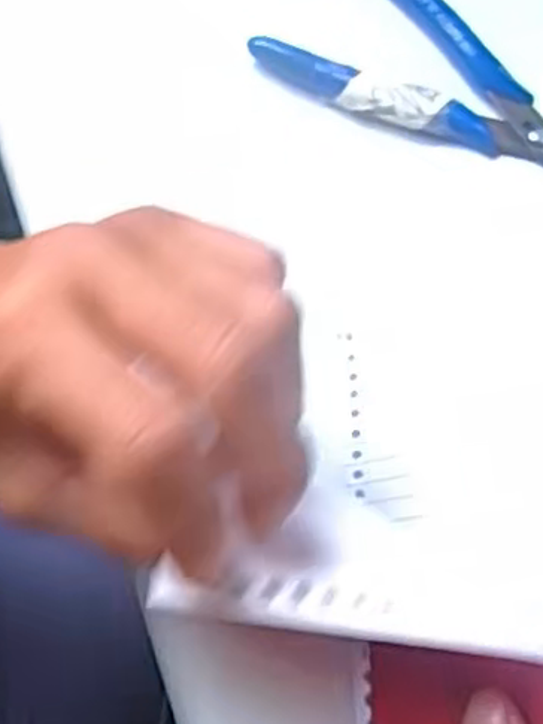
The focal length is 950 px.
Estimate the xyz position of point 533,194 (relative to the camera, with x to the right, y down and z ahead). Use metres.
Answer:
(0.094, -0.060, 0.347)

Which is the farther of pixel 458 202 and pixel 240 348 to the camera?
pixel 458 202

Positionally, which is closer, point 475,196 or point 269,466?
point 269,466

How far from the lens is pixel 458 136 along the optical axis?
349 millimetres

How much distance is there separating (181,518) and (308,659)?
0.390 feet

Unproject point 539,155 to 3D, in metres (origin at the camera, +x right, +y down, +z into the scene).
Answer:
(0.097, -0.075, 0.351)

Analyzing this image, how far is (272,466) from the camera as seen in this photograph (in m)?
0.194

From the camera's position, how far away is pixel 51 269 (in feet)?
0.633

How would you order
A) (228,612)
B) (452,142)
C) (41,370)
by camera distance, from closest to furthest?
(41,370) < (228,612) < (452,142)

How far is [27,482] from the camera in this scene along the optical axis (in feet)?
0.692

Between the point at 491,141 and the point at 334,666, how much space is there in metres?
0.192

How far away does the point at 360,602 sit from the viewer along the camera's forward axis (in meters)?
0.209

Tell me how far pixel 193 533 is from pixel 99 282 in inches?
2.09

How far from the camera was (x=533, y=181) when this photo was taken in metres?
0.350

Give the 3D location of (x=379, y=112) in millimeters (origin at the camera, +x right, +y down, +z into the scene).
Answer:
(39, -91, 347)

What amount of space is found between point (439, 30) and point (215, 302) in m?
0.224

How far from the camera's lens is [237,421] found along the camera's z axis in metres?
0.185

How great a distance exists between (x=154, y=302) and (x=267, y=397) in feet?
0.098

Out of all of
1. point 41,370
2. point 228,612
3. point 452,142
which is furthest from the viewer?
point 452,142

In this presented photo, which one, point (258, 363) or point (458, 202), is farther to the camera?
point (458, 202)

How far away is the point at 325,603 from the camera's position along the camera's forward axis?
207mm

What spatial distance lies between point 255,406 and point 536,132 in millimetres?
213

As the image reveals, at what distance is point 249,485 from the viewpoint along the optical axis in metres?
0.193
